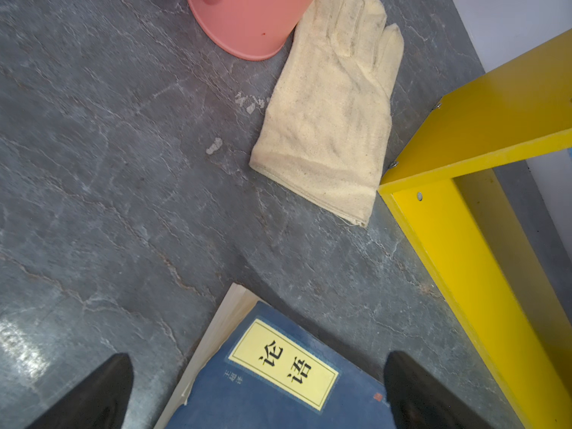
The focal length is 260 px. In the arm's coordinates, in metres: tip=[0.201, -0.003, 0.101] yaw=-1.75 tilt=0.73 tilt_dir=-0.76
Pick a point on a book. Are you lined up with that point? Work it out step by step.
Book: pixel (269, 393)
Going straight down, the gripper lands at: (189, 318)
Gap right in the picture ≈ 0.054 m
Gap up in the picture ≈ -0.050 m
Picture right, in the arm's axes = (cos(yaw), sin(yaw)) = (cos(-1.75), sin(-1.75)) = (-0.178, -0.984)
Picture up, in the arm's axes = (-sin(yaw), cos(yaw)) = (0.984, -0.178)
Move = gap right * picture right + gap up * picture up = 0.054 * (-0.178, -0.984) + (-0.050) * (0.984, -0.178) = (-0.059, -0.044) m
Goal = tip + move = (0.201, -0.003) + (-0.059, -0.044) = (0.142, -0.047) m
Distance to move = sqrt((-0.059)^2 + (-0.044)^2) = 0.074 m
Lined up (within 0.02 m)? 0.074 >= 0.02, so no
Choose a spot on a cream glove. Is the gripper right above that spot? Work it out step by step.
Cream glove: pixel (320, 147)
Going straight down, the gripper lands at: (189, 318)
Gap right in the picture ≈ 0.116 m
Gap up in the picture ≈ 0.135 m
Picture right, in the arm's axes = (cos(yaw), sin(yaw)) = (cos(-1.75), sin(-1.75)) = (-0.178, -0.984)
Picture up, in the arm's axes = (-sin(yaw), cos(yaw)) = (0.984, -0.178)
Move = gap right * picture right + gap up * picture up = 0.116 * (-0.178, -0.984) + 0.135 * (0.984, -0.178) = (0.112, -0.138) m
Goal = tip + move = (0.201, -0.003) + (0.112, -0.138) = (0.313, -0.141) m
Distance to move = sqrt(0.112^2 + (-0.138)^2) = 0.178 m
Lined up (within 0.02 m)? 0.178 >= 0.02, so no
